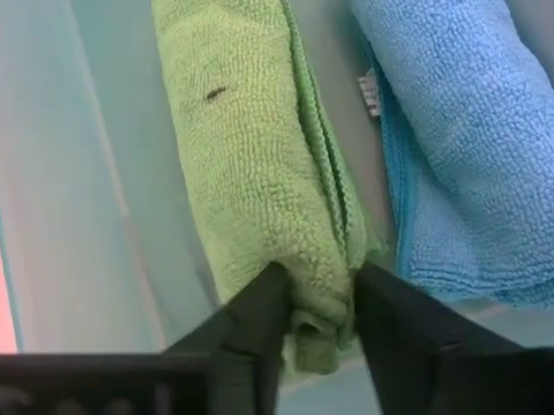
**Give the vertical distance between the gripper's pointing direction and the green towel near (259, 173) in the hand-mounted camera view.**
up by 0.026 m

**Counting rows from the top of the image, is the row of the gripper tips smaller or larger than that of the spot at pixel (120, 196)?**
larger

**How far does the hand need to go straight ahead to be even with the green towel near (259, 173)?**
0.015 m

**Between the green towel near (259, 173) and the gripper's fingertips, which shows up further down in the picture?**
the gripper's fingertips

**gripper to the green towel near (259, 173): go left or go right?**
left

